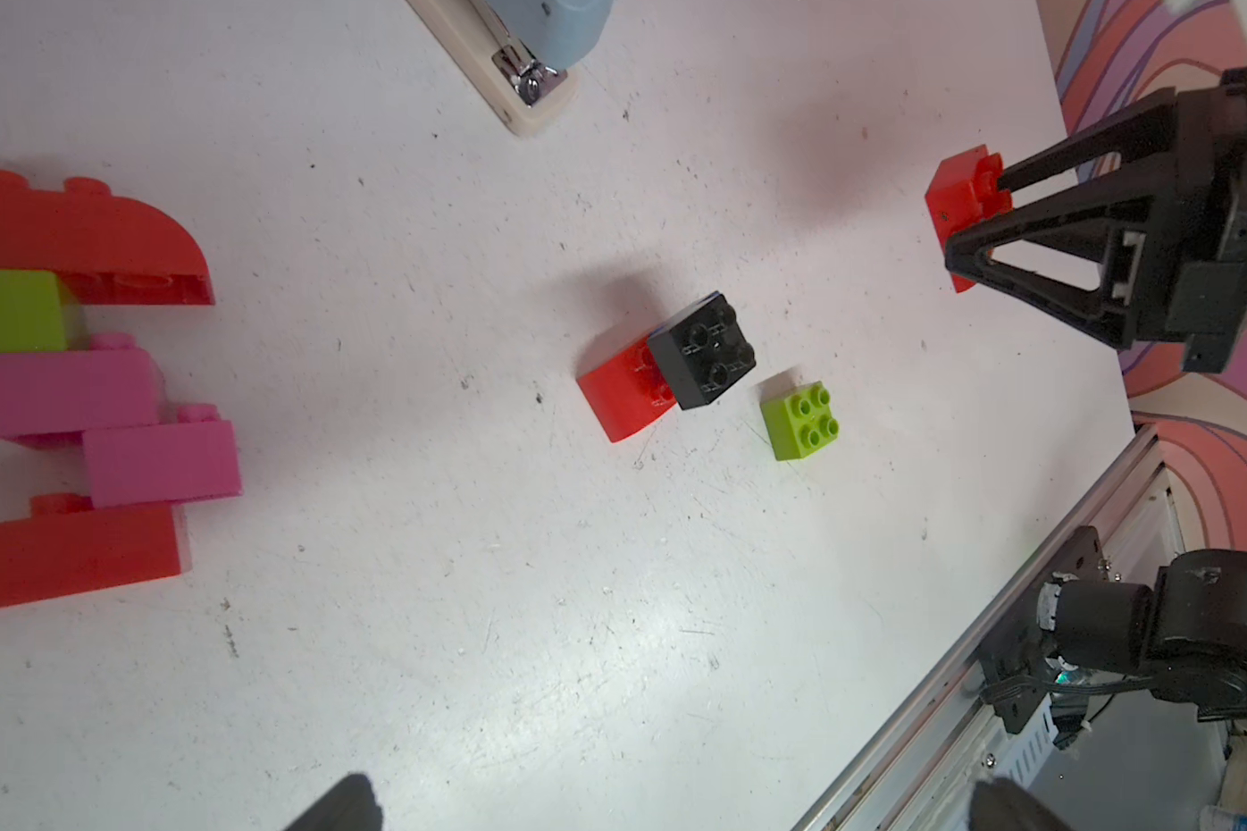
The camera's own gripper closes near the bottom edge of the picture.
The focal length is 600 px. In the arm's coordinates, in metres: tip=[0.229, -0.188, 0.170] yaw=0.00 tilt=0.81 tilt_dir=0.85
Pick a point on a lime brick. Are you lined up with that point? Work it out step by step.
Lime brick: pixel (0, 314)
Spot straight below the gripper: (427, 659)
Gap right in the picture ≈ -0.109 m
Gap up in the picture ≈ 0.092 m
Picture right, in the arm's axes = (cos(yaw), sin(yaw)) = (cos(0.00), sin(0.00)) = (1.000, 0.000)
Picture up, in the arm's axes = (-sin(yaw), cos(yaw)) = (0.000, 1.000)
Move = gap right × picture right + gap up × picture up = -0.109 × (1.000, 0.000) + 0.092 × (0.000, 1.000) = (-0.109, 0.092) m
New position = tip + move = (0.229, -0.188) + (-0.109, 0.092) = (0.120, -0.096) m
Distance to move = √((-0.109)² + 0.092²) = 0.143 m
Lined up (within 0.02 m)? 0.143 ≥ 0.02, so no
